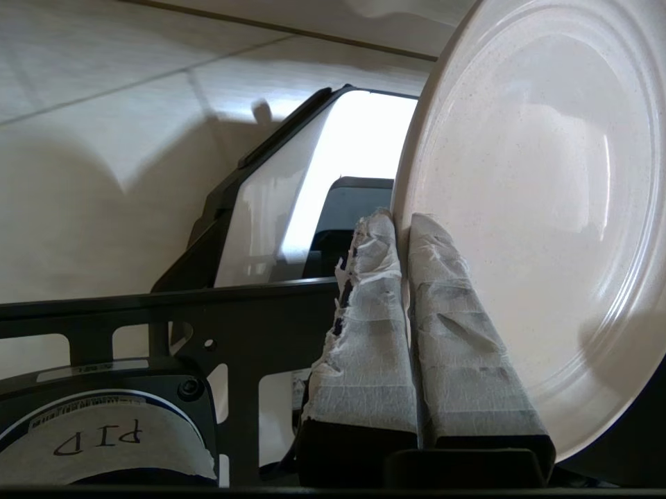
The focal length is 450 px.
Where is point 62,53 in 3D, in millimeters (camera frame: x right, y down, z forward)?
(-312, -228, 545)

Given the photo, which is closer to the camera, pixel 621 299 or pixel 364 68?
pixel 621 299

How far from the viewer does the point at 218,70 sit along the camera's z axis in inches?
24.32

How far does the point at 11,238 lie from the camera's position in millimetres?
561

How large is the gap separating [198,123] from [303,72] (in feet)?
0.555

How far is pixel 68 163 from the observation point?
22.40 inches

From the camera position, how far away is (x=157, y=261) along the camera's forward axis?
25.88 inches

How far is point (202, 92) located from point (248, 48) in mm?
88

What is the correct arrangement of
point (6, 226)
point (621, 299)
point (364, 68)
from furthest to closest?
point (364, 68) > point (6, 226) > point (621, 299)

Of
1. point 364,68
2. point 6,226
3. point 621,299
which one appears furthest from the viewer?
point 364,68

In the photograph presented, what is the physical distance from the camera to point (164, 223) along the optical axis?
640mm

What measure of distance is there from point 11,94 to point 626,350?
0.642 m

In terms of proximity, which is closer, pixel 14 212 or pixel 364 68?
pixel 14 212

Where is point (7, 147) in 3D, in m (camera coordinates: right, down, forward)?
(-0.371, -0.117, 0.542)

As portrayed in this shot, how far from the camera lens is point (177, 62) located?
1.952 feet

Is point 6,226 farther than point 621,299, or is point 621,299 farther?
point 6,226

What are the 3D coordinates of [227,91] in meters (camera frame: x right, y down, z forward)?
(-0.142, -0.216, 0.628)

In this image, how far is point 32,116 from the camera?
546 mm

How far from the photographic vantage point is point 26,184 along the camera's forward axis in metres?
0.556

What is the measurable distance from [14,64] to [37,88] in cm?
3.0

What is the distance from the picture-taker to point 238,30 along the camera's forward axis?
0.615 meters

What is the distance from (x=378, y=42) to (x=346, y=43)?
5.5 centimetres

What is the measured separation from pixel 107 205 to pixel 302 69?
326 mm
